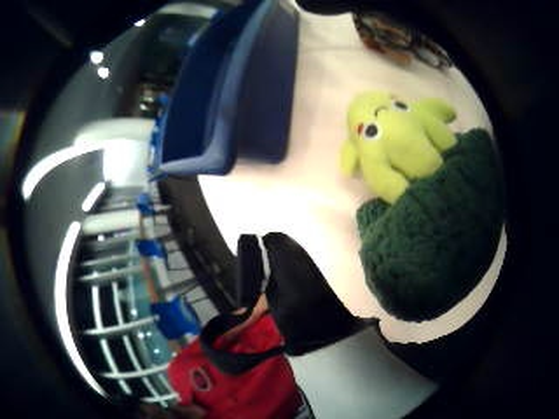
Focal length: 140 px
Estimate how far from the lens point x=329, y=192 is. Use a full sentence.
In this image, the depth of point x=329, y=192 is roughly 5.1 inches.
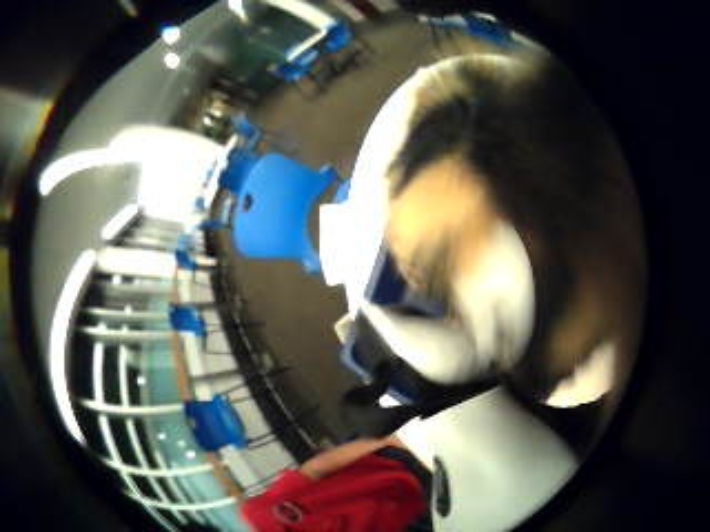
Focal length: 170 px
Estimate how far from the lens point x=380, y=280 is. Use a full sentence.
In this image, the depth of point x=380, y=280 is roughly 7.7 inches.
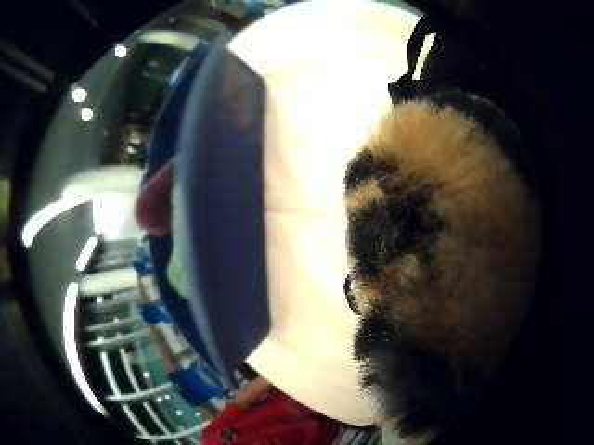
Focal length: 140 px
Estimate how far from the lens point x=331, y=138 is. Use a full sentence.
In this image, the depth of point x=331, y=138 is roughly 4.4 inches.
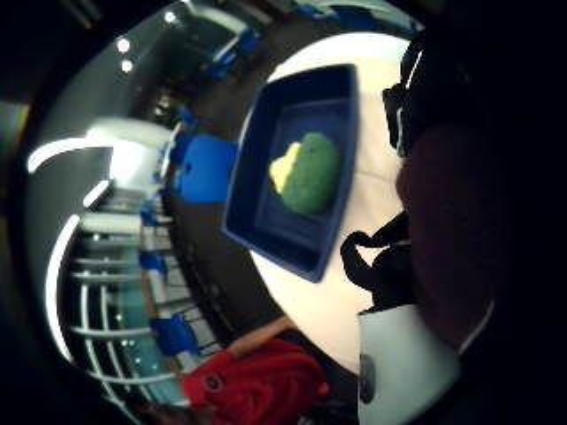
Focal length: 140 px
Estimate how far from the lens point x=367, y=162 is. Use a full sentence.
In this image, the depth of point x=367, y=162 is roughly 8.0 inches.
